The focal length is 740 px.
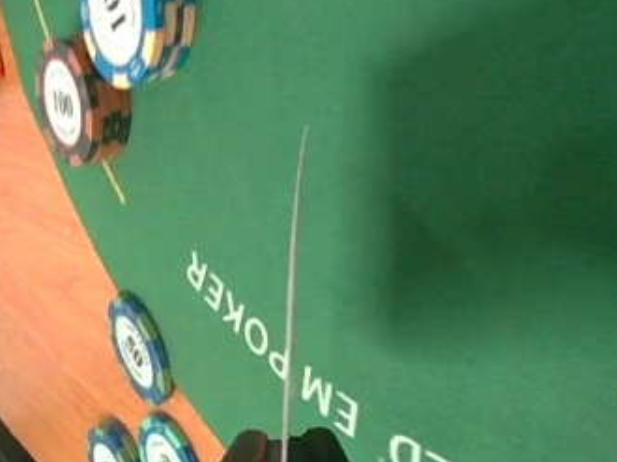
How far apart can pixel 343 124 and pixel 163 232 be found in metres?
0.09

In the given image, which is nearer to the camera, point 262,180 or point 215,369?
point 262,180

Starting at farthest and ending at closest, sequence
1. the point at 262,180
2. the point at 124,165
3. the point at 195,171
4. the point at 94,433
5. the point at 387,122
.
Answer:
1. the point at 94,433
2. the point at 124,165
3. the point at 195,171
4. the point at 262,180
5. the point at 387,122

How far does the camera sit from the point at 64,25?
0.781 ft

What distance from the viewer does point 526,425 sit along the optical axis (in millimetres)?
133

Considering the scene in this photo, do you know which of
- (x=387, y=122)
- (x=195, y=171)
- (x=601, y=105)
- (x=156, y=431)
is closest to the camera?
(x=601, y=105)

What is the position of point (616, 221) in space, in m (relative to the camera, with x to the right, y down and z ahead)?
(0.046, -0.001, 0.111)

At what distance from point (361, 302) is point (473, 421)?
0.110 ft

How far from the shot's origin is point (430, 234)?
13.9cm

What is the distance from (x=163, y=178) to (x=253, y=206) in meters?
0.04

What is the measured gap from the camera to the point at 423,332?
147mm

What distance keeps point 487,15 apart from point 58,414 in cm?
29.6

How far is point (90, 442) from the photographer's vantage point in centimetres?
30.0

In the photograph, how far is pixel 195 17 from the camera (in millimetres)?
181

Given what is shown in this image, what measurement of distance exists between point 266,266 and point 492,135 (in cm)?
7.6

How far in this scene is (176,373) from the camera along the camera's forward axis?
235 mm

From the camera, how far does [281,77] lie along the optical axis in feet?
0.53

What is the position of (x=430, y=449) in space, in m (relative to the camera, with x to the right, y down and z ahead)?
(0.025, 0.045, 0.154)

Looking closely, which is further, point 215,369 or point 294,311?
point 215,369

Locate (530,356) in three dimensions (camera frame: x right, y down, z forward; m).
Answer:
(0.038, 0.022, 0.129)

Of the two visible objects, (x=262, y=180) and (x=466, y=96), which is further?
(x=262, y=180)

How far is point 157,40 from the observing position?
0.17 m

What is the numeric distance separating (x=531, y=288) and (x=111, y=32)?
0.409 ft
